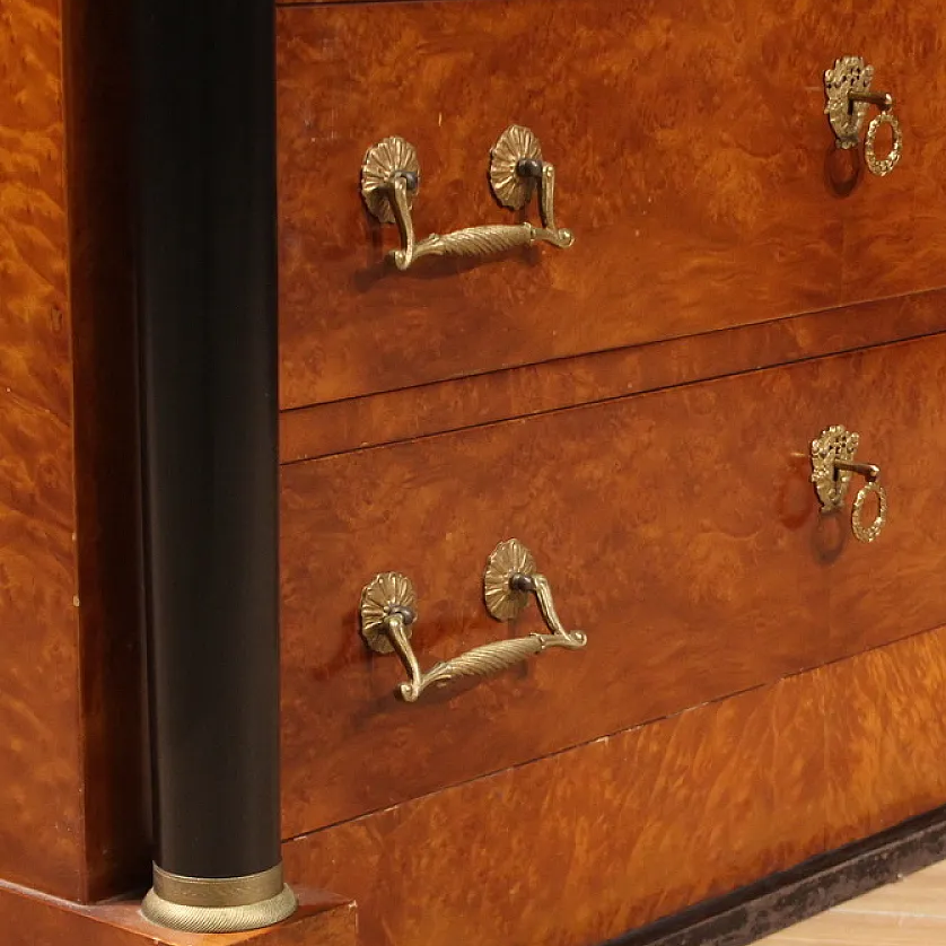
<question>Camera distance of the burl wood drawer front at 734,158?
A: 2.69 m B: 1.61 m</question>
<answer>A</answer>
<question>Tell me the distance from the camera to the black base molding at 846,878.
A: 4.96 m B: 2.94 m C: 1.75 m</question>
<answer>B</answer>
